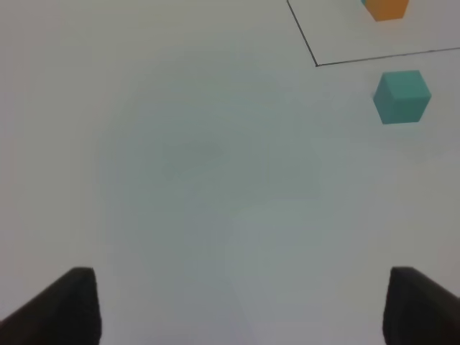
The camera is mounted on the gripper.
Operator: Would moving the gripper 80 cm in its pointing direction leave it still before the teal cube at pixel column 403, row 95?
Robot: nope
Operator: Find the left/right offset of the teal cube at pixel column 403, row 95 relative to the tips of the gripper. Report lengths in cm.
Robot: right: 17.6
